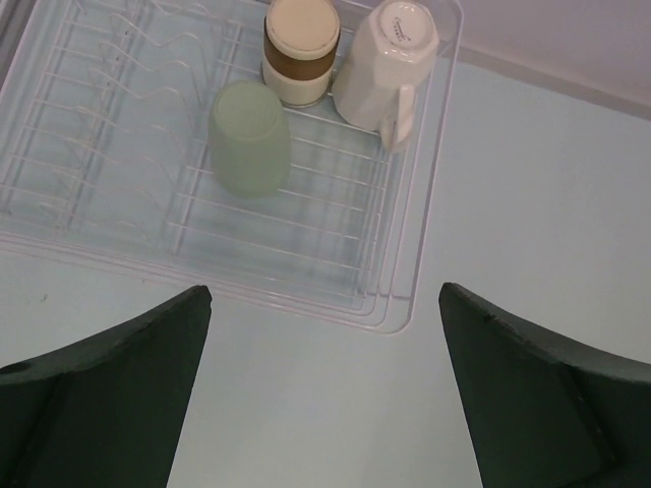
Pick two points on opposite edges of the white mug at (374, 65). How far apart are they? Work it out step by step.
Real size ≈ 7.1 cm
Opposite edges: (347, 56), (421, 83)
Size in pixels = √((421 - 347)² + (83 - 56)²) = 79 px
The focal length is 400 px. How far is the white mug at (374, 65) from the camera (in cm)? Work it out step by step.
Depth = focal length · real size / size in pixels = 400 · 7.1 / 79 = 35.9 cm
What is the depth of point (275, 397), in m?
0.397
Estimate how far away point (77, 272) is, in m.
0.390
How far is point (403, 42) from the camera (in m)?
0.325
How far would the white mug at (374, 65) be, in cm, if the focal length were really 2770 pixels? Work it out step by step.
Depth = focal length · real size / size in pixels = 2770 · 7.1 / 79 = 248.9 cm
